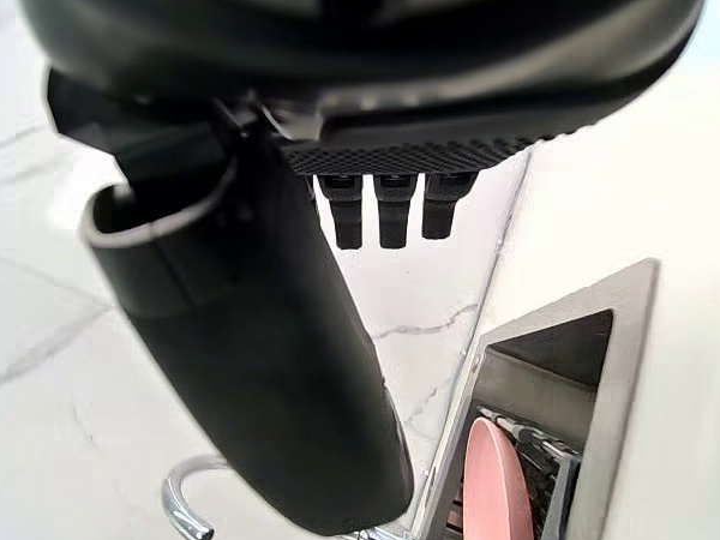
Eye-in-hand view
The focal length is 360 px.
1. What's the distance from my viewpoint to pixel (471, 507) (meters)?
Approximately 0.414 meters.
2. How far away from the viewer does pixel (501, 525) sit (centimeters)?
Approximately 35.3 centimeters.
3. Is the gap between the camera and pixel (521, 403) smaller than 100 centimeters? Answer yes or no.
Yes.
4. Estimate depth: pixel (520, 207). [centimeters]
Approximately 62.1 centimeters.
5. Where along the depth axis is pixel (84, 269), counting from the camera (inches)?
Approximately 25.3 inches.
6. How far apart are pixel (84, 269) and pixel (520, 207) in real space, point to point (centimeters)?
Approximately 76.5 centimeters.
